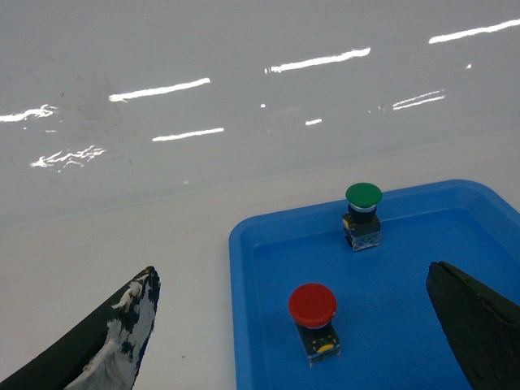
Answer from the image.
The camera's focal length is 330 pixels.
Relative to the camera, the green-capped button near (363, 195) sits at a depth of 14.0 in.
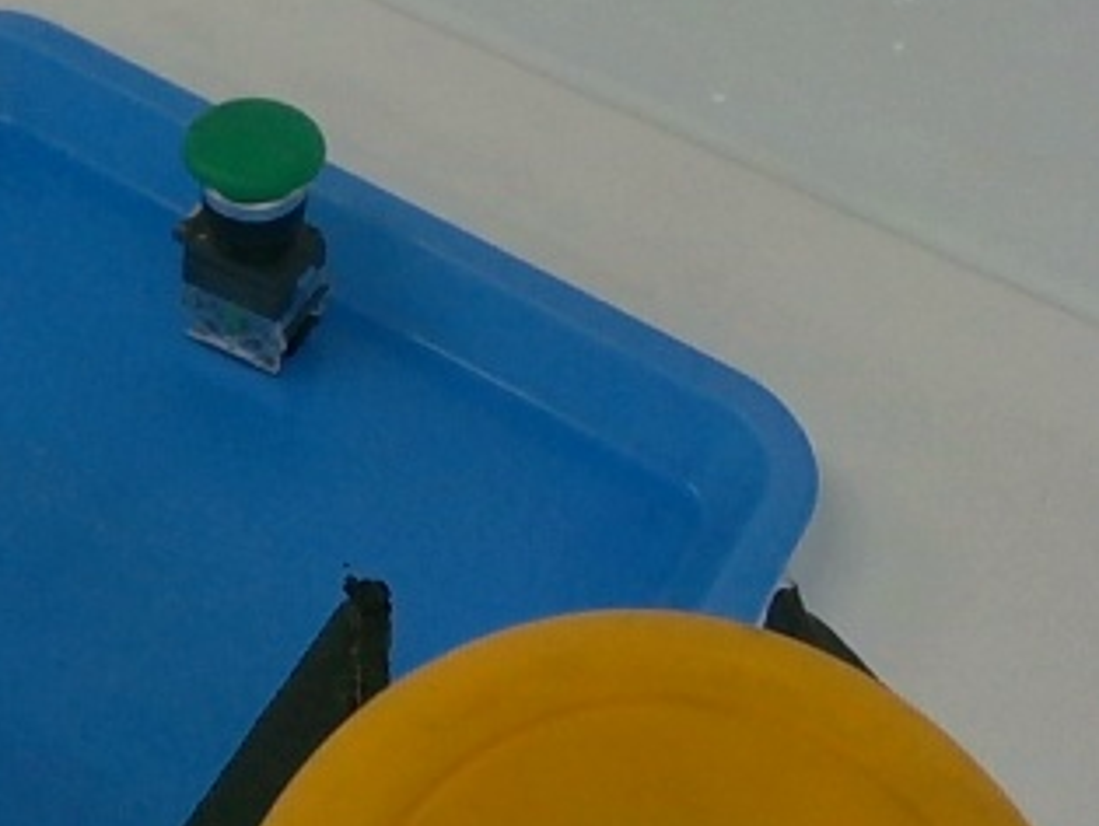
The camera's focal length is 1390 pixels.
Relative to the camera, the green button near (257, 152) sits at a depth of 14.6 in.
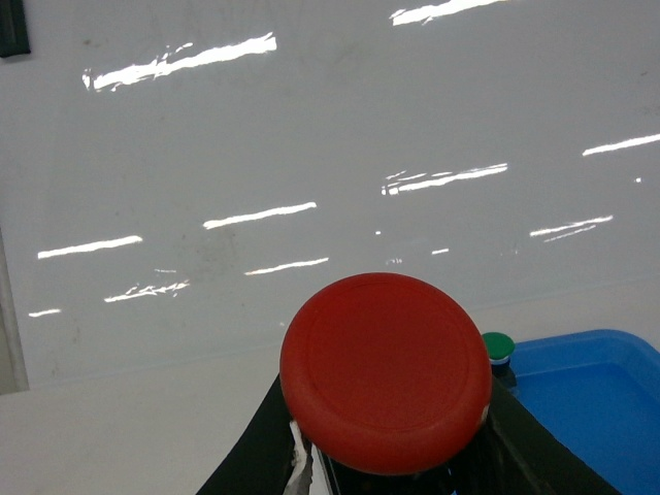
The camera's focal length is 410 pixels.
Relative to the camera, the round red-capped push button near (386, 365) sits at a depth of 2.7 in.
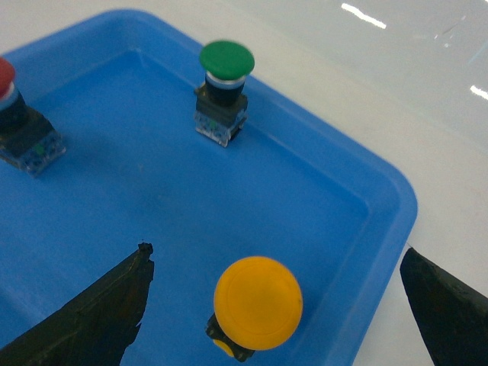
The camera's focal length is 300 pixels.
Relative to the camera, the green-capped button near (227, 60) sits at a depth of 8.2 in.
